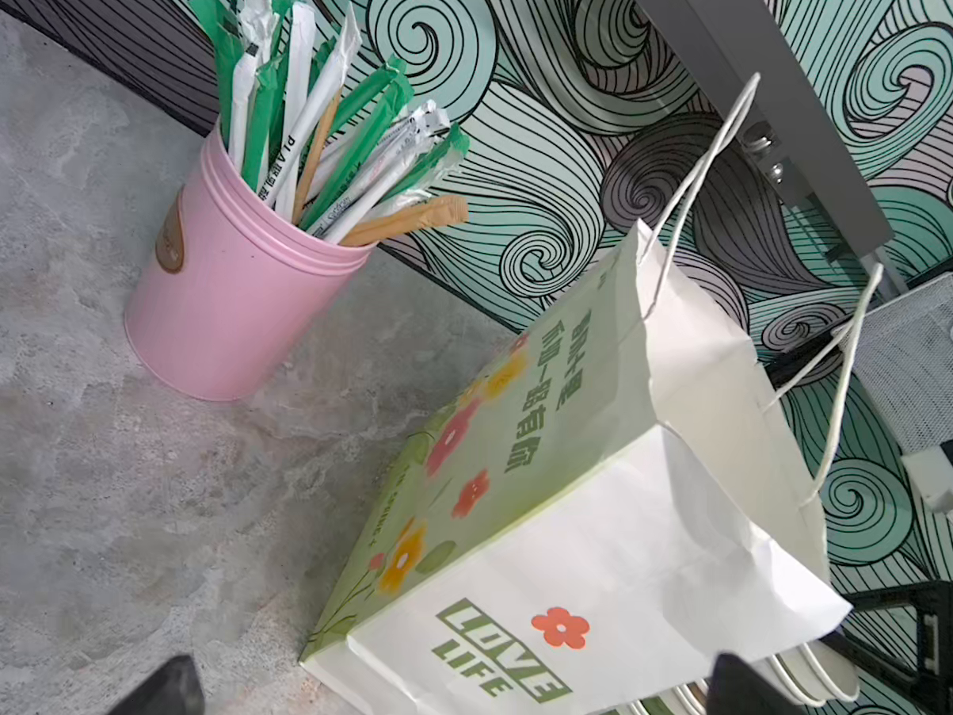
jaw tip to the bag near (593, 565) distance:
14 centimeters.
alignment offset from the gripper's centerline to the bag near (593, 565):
6 centimeters right, then 8 centimeters down.
